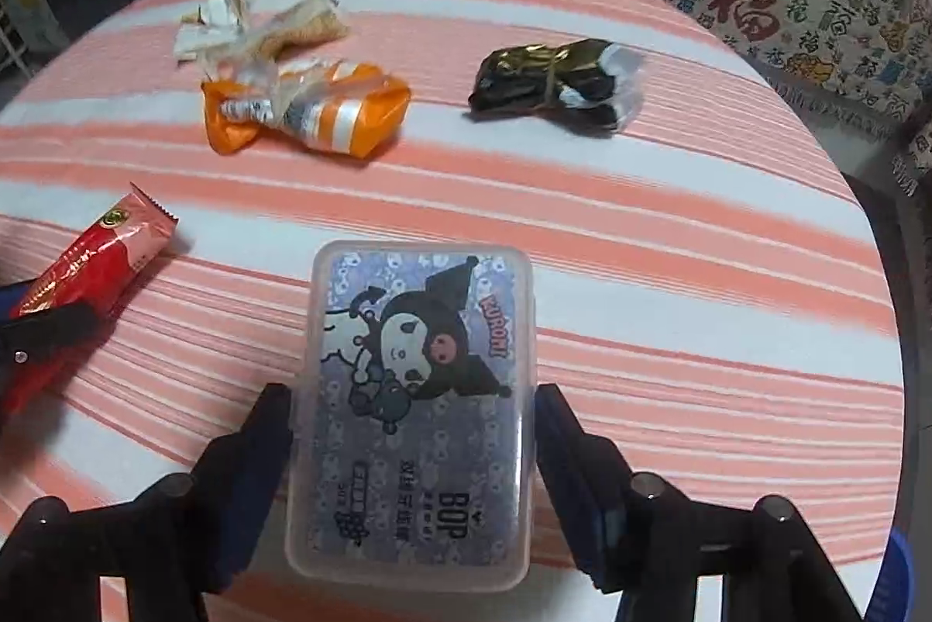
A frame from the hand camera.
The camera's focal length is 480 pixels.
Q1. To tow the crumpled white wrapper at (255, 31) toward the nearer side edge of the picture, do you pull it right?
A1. No

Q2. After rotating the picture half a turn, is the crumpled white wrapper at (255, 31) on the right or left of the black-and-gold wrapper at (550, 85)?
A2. Right

